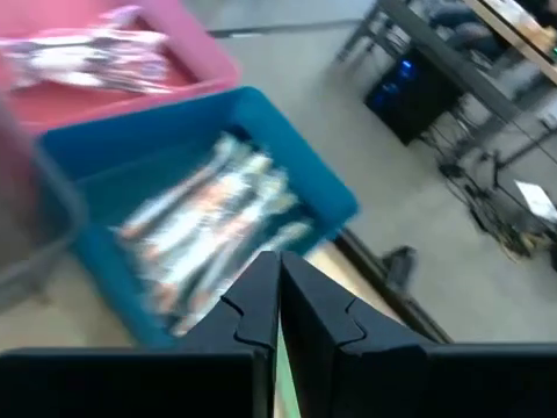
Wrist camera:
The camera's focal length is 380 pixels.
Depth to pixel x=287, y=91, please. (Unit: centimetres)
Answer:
229.6
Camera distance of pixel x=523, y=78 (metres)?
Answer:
2.528
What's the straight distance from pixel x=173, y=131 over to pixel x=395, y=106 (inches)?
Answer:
99.0
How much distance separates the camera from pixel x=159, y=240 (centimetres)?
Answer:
31.2
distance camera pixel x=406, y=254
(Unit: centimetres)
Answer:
44.8
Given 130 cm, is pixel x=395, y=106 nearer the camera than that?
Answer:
no
